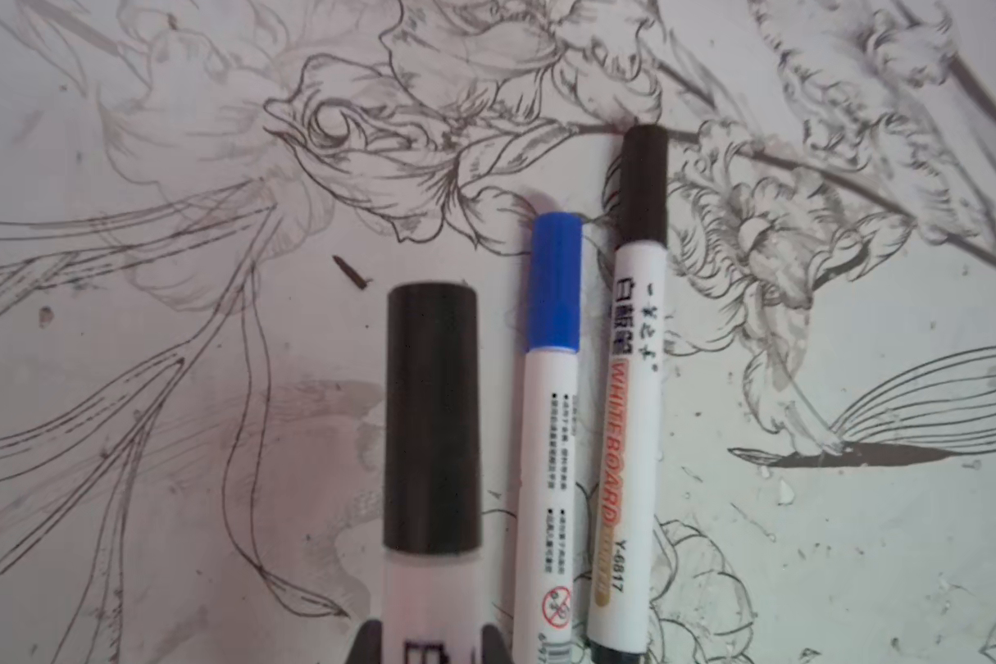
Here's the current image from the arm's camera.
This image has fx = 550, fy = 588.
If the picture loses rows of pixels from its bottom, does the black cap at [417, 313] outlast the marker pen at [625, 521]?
Yes.
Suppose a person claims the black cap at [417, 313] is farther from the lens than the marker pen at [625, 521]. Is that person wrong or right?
Wrong.
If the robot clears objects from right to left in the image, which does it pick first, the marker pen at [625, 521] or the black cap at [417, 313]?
The marker pen.
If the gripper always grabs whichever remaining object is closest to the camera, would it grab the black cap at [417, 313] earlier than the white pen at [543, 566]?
Yes.
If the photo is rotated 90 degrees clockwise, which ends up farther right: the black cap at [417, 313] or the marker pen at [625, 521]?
The black cap.
